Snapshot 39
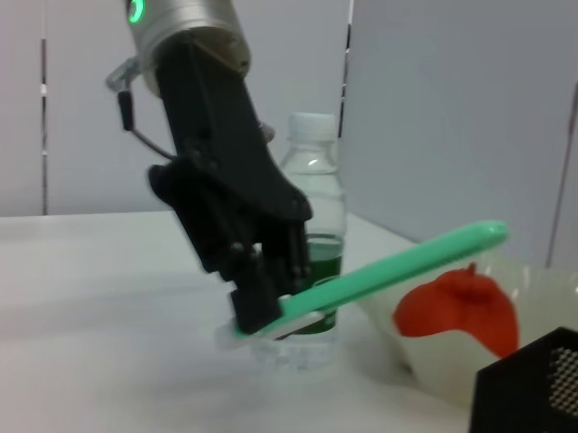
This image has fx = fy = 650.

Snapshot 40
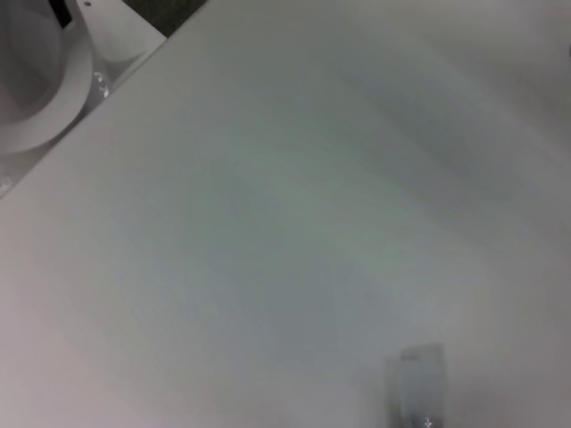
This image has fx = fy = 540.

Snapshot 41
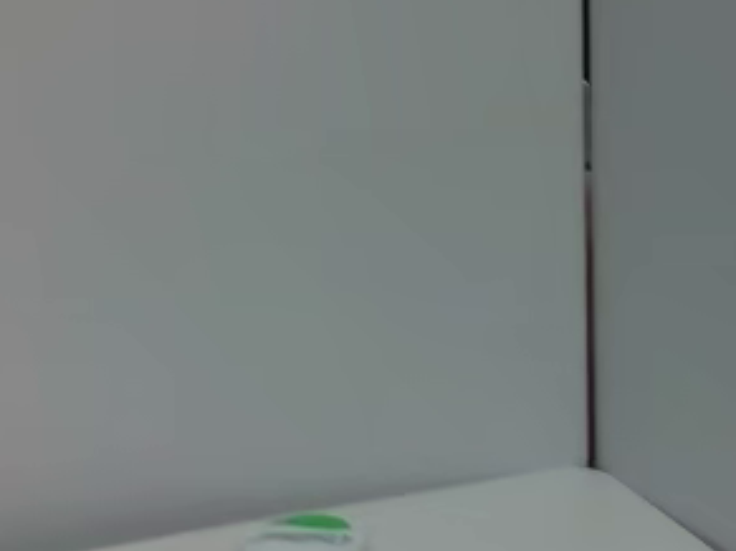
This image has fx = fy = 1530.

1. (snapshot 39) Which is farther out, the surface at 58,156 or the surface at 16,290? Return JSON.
{"result": "surface at 58,156"}
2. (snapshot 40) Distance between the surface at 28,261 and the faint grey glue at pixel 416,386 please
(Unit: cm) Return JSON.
{"result_cm": 14.3}
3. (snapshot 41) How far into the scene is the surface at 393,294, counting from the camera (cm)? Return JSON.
{"result_cm": 85.2}
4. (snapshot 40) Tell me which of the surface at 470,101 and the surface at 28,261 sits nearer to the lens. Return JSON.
{"result": "surface at 28,261"}
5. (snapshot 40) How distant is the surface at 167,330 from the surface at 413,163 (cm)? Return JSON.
{"result_cm": 11.3}
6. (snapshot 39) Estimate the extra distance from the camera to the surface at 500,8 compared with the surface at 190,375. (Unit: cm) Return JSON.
{"result_cm": 22.8}
